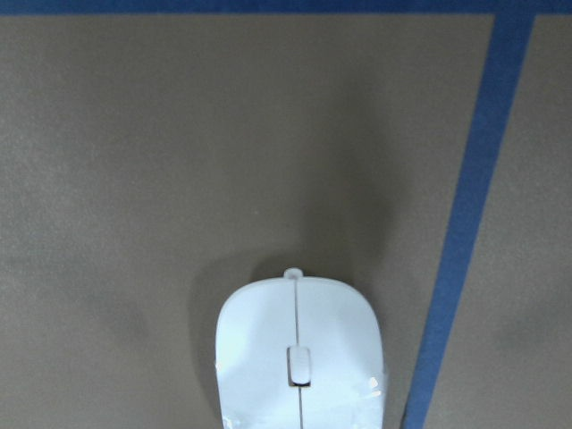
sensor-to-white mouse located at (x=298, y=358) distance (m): 0.135
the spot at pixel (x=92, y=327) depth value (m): 0.161
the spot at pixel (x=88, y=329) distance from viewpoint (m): 0.161
